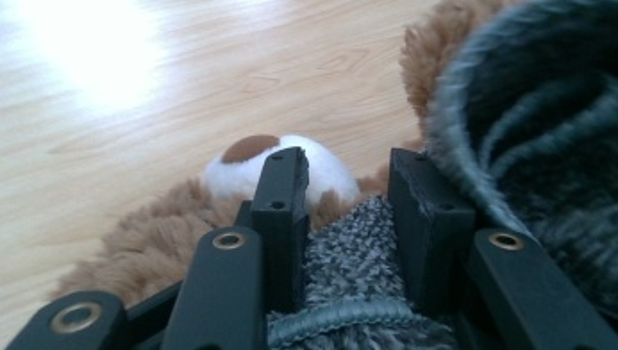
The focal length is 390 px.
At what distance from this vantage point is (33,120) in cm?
23.3

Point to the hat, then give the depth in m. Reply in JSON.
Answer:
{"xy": [588, 154], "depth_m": 0.106}

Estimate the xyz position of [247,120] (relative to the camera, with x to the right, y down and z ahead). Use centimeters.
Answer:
(-4.1, -3.7, 26.4)

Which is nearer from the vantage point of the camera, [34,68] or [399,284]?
[399,284]

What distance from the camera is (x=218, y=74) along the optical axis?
29.0cm

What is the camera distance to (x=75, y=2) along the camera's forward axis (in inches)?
12.38

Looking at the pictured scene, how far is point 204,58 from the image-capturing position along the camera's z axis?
299mm

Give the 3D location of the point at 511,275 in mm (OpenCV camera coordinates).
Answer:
(33, 17, 62)

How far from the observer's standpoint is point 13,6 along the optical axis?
11.69 inches

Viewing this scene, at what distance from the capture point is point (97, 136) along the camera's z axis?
0.233 metres

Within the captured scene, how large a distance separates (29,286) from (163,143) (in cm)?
10.2

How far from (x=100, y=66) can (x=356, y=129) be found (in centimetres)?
18.2

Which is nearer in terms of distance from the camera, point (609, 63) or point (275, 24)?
point (609, 63)

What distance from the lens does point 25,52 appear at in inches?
10.55

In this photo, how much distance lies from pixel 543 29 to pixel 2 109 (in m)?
0.277

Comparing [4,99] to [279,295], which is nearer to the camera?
[279,295]

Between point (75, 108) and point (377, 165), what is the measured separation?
0.638 feet

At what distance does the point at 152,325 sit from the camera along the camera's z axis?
0.070m

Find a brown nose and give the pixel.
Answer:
(256, 149)
